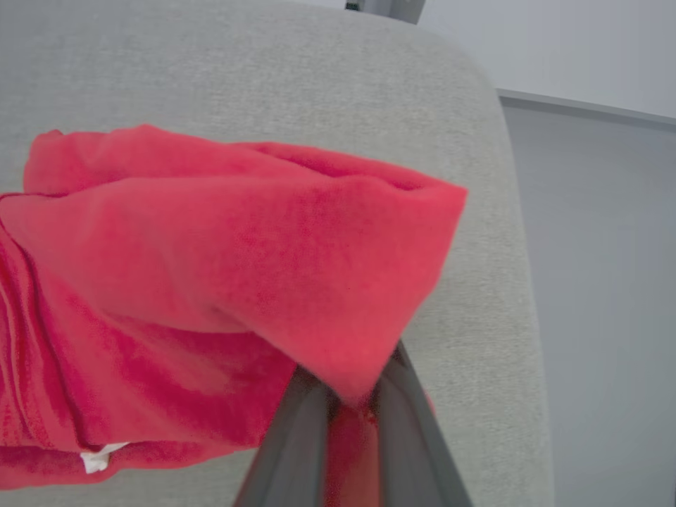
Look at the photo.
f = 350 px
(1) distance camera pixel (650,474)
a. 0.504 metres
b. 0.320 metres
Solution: a
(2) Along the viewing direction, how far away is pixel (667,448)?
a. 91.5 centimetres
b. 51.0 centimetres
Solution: b
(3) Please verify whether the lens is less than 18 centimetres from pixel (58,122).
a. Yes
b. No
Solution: b
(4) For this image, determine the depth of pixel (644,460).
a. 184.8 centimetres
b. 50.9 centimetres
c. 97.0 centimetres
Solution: b
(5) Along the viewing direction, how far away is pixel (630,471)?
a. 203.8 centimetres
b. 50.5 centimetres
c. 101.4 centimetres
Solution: b
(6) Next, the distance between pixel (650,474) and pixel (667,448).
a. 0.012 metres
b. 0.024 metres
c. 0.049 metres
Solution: c
